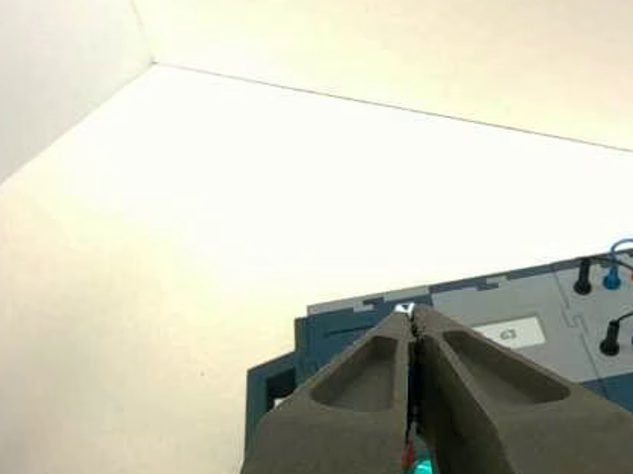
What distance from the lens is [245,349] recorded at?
2.023 feet

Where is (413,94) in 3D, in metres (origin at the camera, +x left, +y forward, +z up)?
(-0.129, 0.833, 0.188)

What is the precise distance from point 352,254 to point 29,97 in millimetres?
532

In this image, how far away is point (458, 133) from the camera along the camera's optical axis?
30.91 inches

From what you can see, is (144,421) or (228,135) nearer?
(144,421)

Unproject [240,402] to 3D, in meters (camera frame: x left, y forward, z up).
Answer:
(0.064, 0.576, -0.145)

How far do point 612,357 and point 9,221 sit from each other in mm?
729

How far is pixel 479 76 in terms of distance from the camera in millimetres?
758

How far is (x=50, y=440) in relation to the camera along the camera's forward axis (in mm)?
591

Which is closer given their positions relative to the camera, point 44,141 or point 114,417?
point 114,417

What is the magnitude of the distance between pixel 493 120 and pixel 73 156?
1.906 feet

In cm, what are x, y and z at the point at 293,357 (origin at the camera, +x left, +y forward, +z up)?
(1.5, 48.8, -9.0)

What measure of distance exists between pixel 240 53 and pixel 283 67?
75mm

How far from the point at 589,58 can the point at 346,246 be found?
13.13 inches

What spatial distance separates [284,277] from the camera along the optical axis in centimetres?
67.2

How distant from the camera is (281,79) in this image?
949 millimetres

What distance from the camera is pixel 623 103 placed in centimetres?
68.0

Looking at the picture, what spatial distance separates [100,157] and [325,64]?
337 mm

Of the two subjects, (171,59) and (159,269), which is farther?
(171,59)

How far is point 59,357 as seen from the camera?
2.164ft

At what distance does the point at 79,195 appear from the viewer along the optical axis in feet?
2.818
